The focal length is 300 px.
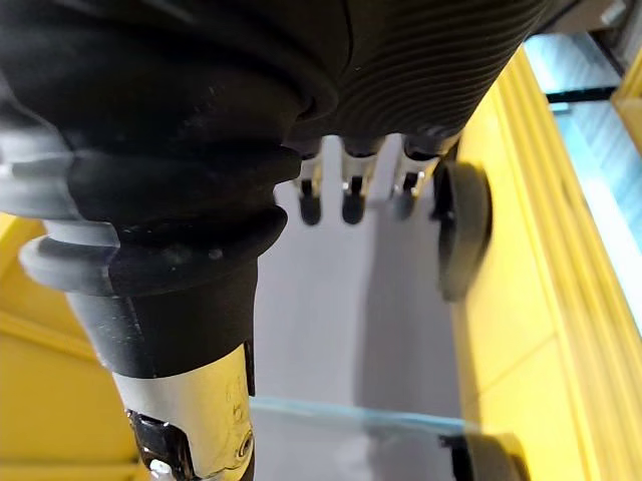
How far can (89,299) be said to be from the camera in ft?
0.219

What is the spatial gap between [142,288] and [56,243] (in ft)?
0.066

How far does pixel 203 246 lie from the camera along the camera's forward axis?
0.064 metres

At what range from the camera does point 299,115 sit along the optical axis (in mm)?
78

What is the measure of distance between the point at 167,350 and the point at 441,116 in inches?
3.98

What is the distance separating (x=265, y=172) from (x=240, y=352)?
0.054 meters

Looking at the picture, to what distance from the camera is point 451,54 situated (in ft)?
0.230

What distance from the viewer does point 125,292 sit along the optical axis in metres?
0.063

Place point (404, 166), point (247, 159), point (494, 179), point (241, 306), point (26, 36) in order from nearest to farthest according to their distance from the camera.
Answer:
1. point (26, 36)
2. point (247, 159)
3. point (241, 306)
4. point (404, 166)
5. point (494, 179)

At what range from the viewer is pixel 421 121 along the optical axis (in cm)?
9.3

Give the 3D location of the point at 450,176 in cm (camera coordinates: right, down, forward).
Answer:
(21.3, -12.0, 47.9)

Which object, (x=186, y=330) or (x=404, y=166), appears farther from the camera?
(x=404, y=166)

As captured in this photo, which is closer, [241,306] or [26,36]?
[26,36]

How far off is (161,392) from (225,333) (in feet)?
0.079

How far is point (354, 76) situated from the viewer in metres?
0.075

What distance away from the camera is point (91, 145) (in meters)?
0.048

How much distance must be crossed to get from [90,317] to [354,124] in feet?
0.290

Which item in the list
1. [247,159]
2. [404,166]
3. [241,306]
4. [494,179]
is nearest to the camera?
[247,159]

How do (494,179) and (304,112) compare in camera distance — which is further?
(494,179)

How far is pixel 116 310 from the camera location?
69mm

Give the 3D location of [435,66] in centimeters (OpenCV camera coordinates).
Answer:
(2.9, -4.5, 7.3)

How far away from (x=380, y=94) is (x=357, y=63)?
1.3 cm

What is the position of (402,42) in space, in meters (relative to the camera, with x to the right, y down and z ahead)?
(0.019, -0.045, 0.065)
